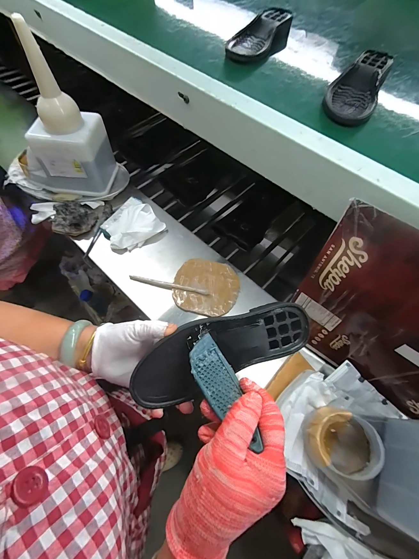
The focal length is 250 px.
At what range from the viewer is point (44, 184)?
73.3 centimetres

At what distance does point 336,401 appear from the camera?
467 mm

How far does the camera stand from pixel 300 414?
44.7 cm

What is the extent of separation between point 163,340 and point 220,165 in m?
0.585

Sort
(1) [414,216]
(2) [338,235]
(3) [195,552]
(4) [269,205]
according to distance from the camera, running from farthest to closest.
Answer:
(4) [269,205] → (2) [338,235] → (1) [414,216] → (3) [195,552]

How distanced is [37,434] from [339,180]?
424mm

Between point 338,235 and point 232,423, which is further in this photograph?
point 338,235

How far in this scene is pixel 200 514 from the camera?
0.181 m

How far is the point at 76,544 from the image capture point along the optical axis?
0.176 m

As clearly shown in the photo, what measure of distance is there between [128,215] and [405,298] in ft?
2.007

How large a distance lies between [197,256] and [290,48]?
534 mm

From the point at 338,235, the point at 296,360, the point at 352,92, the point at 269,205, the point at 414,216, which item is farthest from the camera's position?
the point at 269,205

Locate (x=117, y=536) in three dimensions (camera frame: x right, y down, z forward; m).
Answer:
(-0.072, 0.199, 0.198)

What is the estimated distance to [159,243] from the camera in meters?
0.683

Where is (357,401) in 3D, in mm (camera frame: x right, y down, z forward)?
(273, 225, 470)

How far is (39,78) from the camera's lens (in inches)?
21.71

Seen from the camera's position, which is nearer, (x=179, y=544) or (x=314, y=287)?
(x=179, y=544)

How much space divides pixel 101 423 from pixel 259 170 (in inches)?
16.52

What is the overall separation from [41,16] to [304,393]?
1009 millimetres

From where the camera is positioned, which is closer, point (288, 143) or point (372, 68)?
point (288, 143)

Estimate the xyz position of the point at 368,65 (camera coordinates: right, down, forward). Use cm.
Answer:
(27.8, -37.4, 44.5)

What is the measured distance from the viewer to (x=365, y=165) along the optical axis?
32.9 cm

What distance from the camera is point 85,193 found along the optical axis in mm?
715
